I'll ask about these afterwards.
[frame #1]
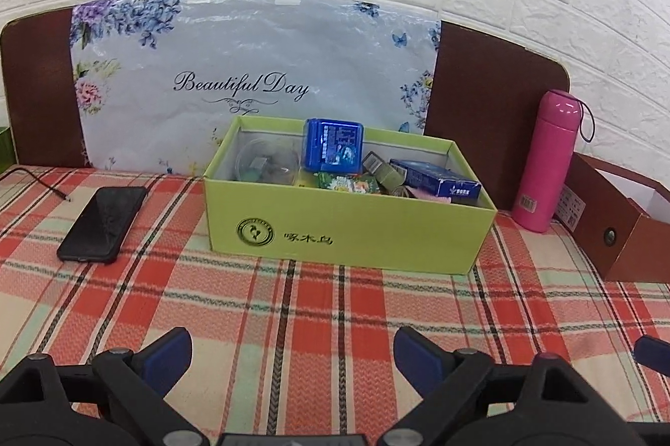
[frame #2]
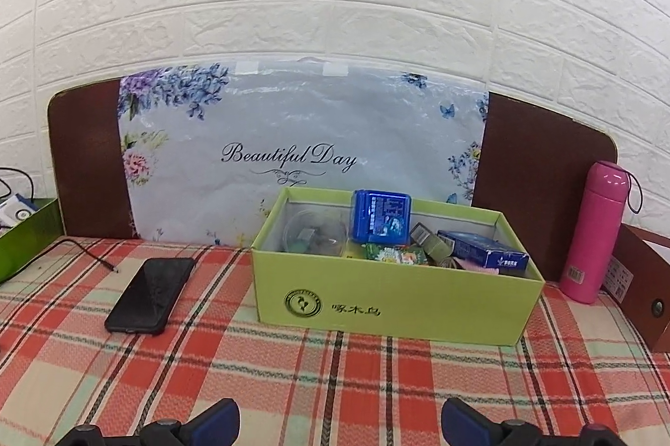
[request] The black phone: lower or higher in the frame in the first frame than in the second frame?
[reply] Higher
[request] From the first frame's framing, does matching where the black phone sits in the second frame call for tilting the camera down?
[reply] No
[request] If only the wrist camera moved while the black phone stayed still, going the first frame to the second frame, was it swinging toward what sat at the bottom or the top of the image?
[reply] The top
